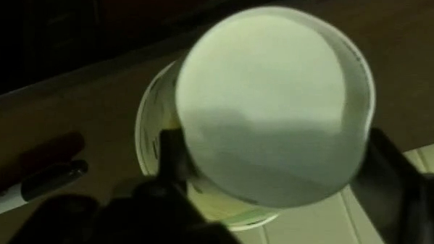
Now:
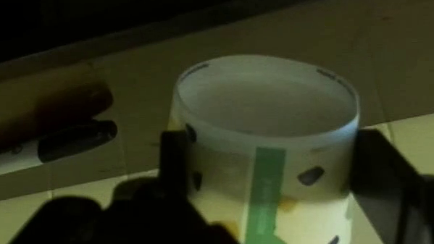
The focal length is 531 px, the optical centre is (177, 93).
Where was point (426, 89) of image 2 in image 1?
hidden
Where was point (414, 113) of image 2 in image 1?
hidden
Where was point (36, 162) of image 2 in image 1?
[20, 202]
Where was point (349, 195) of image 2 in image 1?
moved
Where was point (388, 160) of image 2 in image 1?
on the gripper
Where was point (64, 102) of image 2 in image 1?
[43, 140]
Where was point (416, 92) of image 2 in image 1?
hidden
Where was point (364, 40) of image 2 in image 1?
hidden
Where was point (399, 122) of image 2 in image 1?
hidden
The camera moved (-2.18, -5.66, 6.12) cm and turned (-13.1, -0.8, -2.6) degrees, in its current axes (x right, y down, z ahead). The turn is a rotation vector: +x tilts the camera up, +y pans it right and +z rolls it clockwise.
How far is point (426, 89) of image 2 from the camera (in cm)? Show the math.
Same point in image 1: hidden, so can't triangulate
Depth by eye ≈ 35.8 cm
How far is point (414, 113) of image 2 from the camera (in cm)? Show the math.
Same point in image 1: hidden, so can't triangulate
Depth by eye ≈ 41.5 cm
